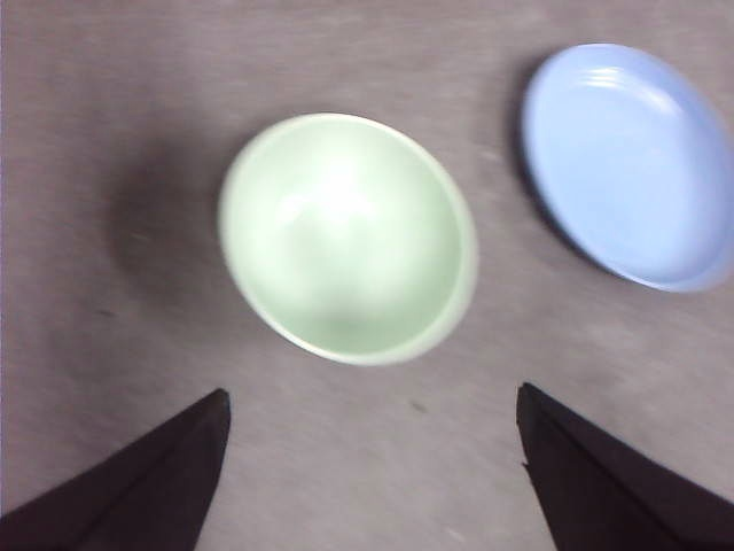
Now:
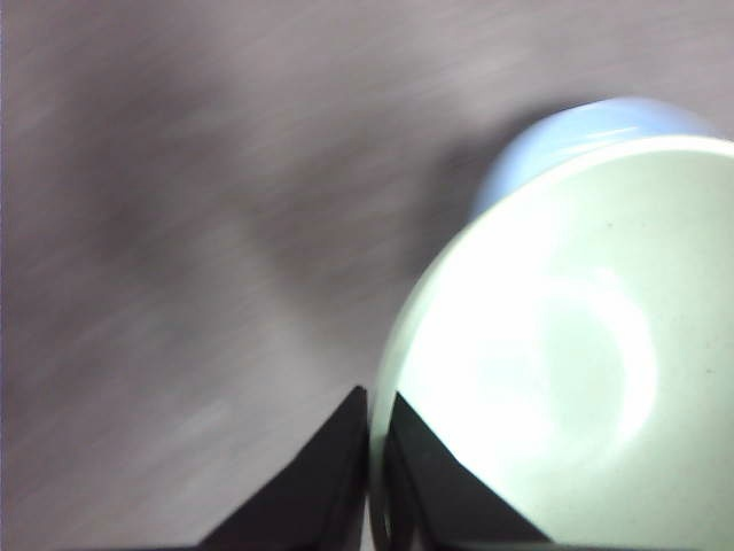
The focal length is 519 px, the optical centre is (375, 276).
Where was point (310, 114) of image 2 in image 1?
[414, 28]
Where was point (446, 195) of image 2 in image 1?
[505, 98]
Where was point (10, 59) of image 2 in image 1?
out of view
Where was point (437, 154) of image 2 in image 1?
[499, 69]
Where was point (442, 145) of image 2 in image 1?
[503, 64]
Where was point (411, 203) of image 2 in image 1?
[480, 98]
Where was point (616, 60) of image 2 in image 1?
[629, 30]
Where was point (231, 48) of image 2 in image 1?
out of view
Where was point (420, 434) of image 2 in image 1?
on the gripper
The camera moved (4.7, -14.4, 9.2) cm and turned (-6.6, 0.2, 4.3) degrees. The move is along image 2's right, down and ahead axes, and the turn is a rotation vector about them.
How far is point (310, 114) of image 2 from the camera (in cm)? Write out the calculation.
In image 1: (414, 28)
Lens distortion: small
With the camera's turn undone = (414, 28) rotated by (6.6, -0.2, -4.3) degrees = (392, -52)
Shift in y = -52 - 114 = -166 px
Pixels from centre = -52 - 276 = -328 px
Depth = (focal length * move down - pixels from centre * move ahead) / shift = (519 * (-14.4) - (-328) * 9.2) / (-166) = (-7473.6 - (-3017.6)) / (-166) = -4456 / (-166) = 26.8 cm
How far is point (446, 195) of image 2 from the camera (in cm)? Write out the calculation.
In image 1: (505, 98)
Lens distortion: small
With the camera's turn undone = (505, 98) rotated by (6.6, -0.2, -4.3) degrees = (493, 18)
Shift in y = 18 - 195 = -177 px
Pixels from centre = 18 - 276 = -258 px
Depth = (focal length * move down - pixels from centre * move ahead) / shift = (519 * (-14.4) - (-258) * 9.2) / (-177) = (-7473.6 - (-2373.6)) / (-177) = -5100 / (-177) = 28.8 cm
